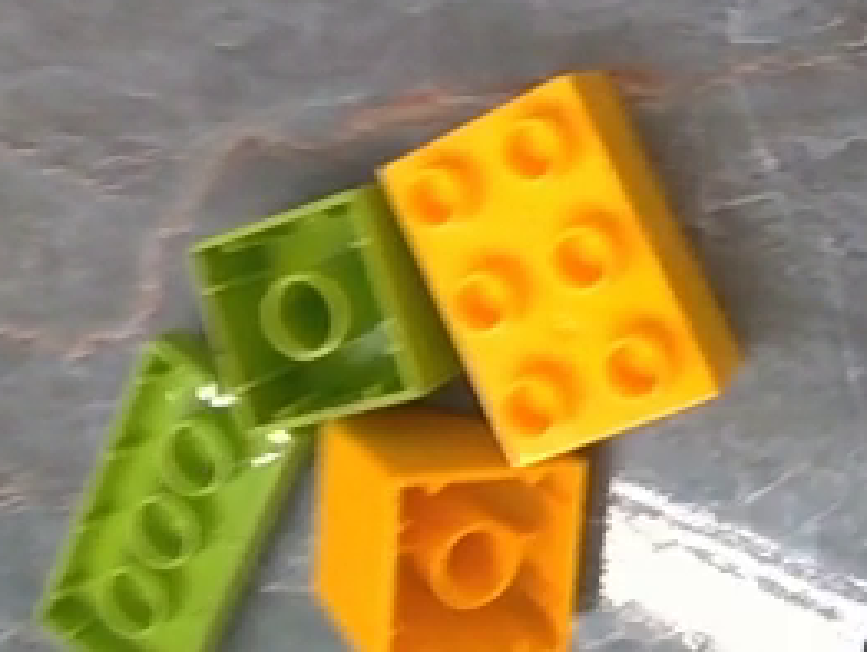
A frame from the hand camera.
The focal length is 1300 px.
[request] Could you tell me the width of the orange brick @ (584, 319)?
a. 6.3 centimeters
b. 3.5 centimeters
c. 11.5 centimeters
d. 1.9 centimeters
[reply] b. 3.5 centimeters
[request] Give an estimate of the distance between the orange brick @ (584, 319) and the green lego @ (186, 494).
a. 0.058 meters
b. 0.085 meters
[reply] b. 0.085 meters
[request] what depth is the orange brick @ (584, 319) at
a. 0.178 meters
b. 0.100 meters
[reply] a. 0.178 meters
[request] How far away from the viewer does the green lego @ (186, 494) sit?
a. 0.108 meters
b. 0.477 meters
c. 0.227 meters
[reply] c. 0.227 meters
